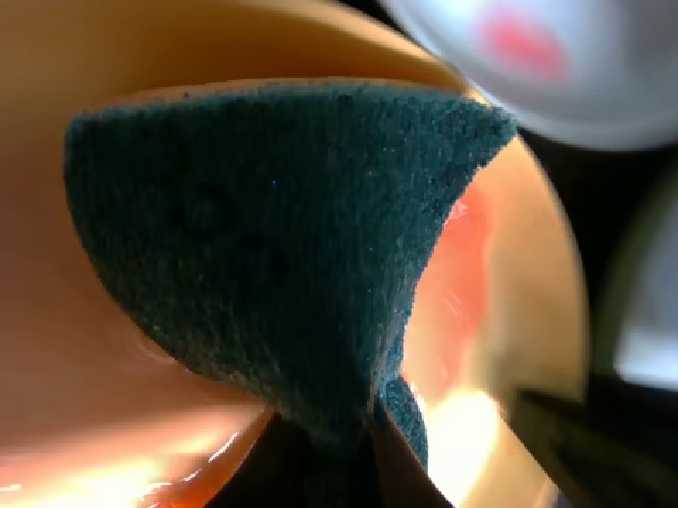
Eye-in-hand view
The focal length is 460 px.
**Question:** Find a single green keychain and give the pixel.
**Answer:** I can't answer that: there isn't a single green keychain in the photo.

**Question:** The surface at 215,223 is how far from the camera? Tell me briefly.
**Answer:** 0.076 metres from the camera.

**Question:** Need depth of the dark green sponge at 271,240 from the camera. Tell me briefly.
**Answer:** The camera is 0.076 metres from the dark green sponge at 271,240.

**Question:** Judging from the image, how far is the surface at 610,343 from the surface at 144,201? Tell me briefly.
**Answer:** Roughly 0.147 metres in a straight line.

